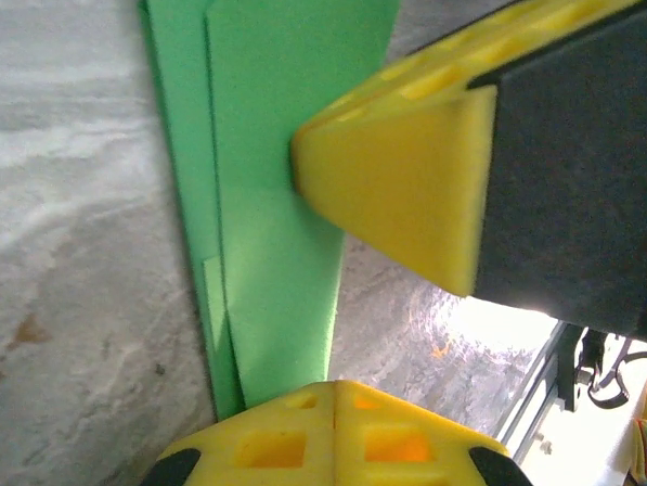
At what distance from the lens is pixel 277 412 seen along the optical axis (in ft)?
0.25

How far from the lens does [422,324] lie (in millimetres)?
140

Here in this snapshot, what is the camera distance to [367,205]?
7.6 cm

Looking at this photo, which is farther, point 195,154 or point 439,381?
point 439,381

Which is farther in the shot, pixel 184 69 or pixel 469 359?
pixel 469 359

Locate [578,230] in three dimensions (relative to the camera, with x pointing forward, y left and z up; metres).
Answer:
(0.066, -0.040, 0.002)

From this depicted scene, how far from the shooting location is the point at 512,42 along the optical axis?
0.234 ft

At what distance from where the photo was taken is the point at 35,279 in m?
0.06

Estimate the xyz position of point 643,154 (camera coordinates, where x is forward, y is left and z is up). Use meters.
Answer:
(0.060, -0.046, 0.013)

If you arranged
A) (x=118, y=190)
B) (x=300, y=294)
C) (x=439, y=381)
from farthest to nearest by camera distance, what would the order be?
1. (x=439, y=381)
2. (x=300, y=294)
3. (x=118, y=190)

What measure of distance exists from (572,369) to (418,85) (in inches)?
10.39

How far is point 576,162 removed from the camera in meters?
0.06

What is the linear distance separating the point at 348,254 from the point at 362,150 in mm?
40

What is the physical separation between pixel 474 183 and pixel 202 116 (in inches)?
1.80

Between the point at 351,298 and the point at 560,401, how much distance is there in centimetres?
25.2

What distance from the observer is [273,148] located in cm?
8.3

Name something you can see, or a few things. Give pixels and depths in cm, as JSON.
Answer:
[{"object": "paper", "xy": [272, 202], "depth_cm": 8.5}]

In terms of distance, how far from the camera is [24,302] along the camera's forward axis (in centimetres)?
6.0
